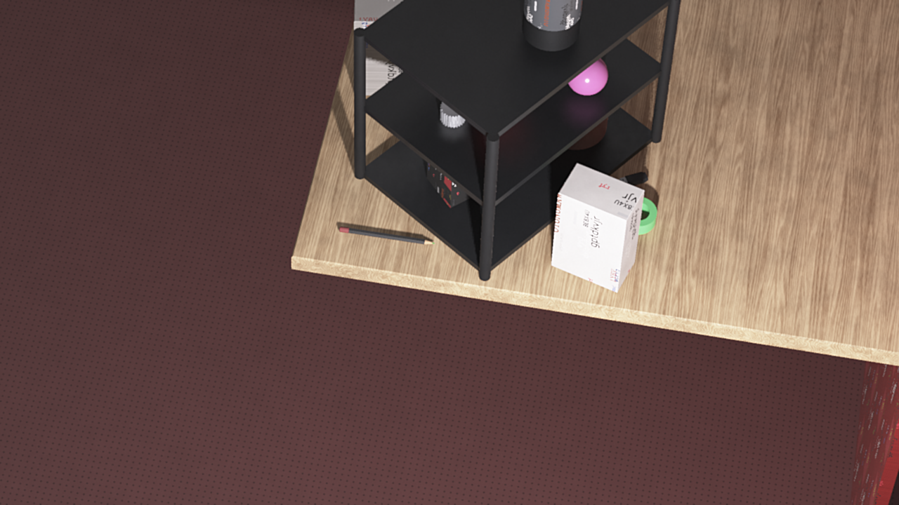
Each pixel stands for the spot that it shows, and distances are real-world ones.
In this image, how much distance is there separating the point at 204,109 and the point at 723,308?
1.457 meters

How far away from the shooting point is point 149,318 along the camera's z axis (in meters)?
4.601

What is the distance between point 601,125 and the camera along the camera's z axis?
12.592ft

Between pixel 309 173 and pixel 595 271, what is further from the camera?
pixel 309 173

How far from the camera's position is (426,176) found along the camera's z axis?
3822 millimetres

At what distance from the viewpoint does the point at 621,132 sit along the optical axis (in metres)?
3.877

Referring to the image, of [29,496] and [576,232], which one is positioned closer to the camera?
[576,232]

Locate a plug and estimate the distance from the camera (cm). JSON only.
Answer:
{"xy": [635, 178], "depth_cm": 382.9}

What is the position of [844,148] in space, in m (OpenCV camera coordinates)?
(0.564, -0.149, 3.884)

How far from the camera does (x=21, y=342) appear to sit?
4.566 m

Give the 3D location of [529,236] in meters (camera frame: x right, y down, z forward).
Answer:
(0.110, -0.022, 3.764)

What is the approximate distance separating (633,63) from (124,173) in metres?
1.320

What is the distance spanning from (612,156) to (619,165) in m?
0.017

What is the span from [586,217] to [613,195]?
0.154ft

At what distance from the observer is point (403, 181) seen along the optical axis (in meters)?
3.815

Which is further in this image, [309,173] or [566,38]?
[309,173]

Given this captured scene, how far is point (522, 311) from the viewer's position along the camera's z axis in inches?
182.27

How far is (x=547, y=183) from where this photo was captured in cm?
382.0
